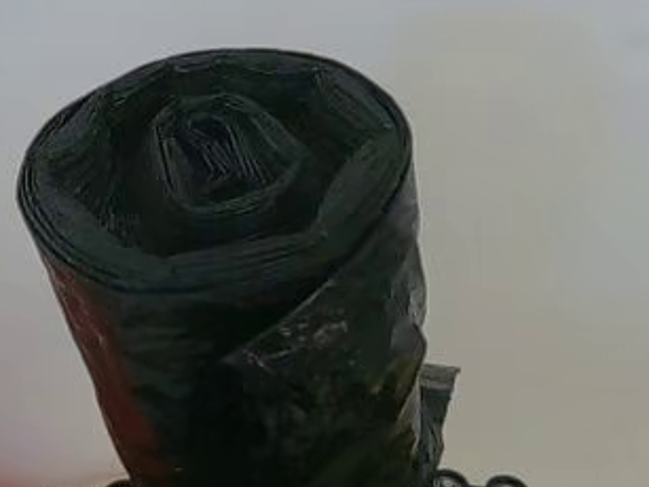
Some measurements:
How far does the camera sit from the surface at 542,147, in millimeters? 261 mm, roughly.
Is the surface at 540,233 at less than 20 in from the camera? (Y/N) Y
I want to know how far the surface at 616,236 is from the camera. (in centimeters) That's 27.0 cm.
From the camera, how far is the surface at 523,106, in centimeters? Close to 25.6 cm.
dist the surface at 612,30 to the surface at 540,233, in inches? Roughly 2.6 in.
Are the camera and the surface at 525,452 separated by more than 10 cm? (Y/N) Y
